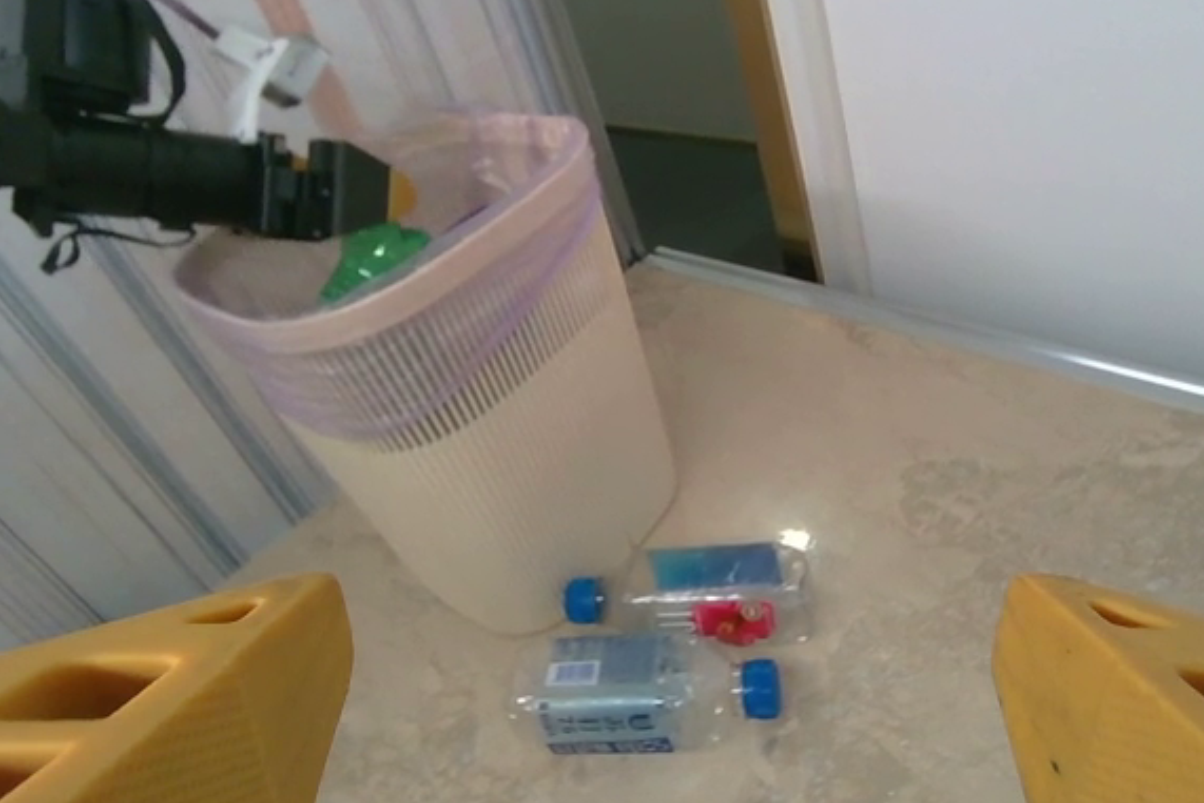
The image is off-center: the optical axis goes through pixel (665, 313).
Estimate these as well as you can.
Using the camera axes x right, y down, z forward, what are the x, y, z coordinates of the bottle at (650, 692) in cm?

[-0.9, 21.7, 47.3]

